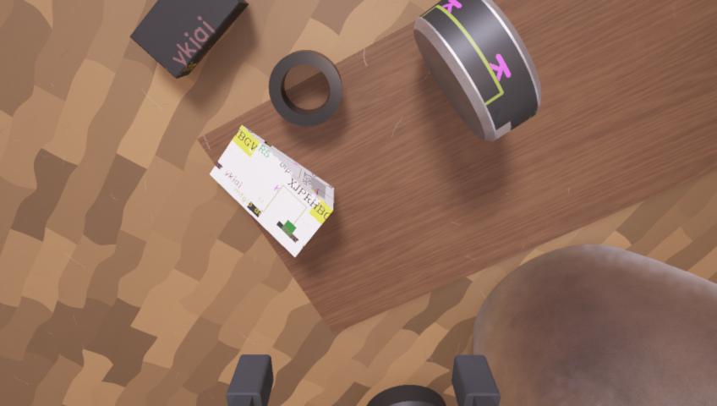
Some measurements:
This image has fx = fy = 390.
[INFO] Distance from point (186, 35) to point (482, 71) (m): 0.174 metres
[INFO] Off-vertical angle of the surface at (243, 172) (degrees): 64 deg
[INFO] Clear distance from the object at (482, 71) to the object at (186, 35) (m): 0.103 metres
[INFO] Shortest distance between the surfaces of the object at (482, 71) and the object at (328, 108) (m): 0.052 metres
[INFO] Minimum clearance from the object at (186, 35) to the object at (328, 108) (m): 0.037 metres
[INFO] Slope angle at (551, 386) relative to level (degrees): 83 deg
